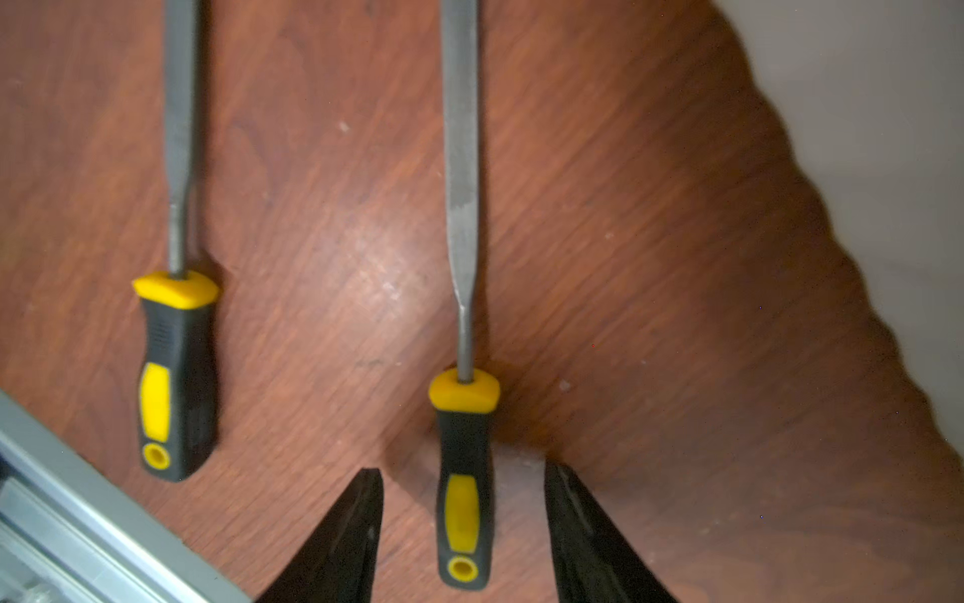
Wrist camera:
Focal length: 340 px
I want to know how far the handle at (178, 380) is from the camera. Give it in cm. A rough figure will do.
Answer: 9 cm
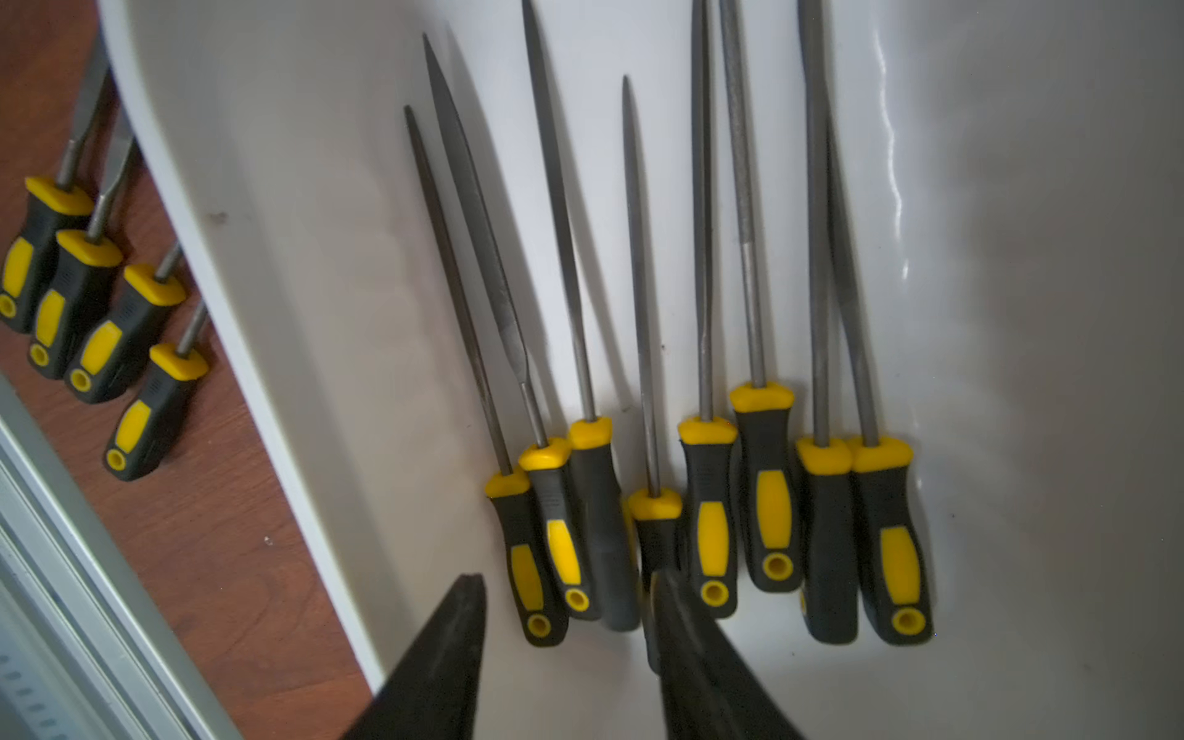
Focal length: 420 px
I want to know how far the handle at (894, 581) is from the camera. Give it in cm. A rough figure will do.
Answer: 12 cm
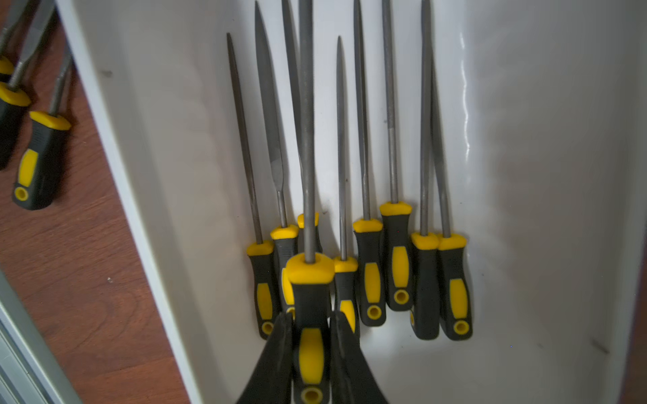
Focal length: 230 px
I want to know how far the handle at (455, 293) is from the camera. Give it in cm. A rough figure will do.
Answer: 13 cm
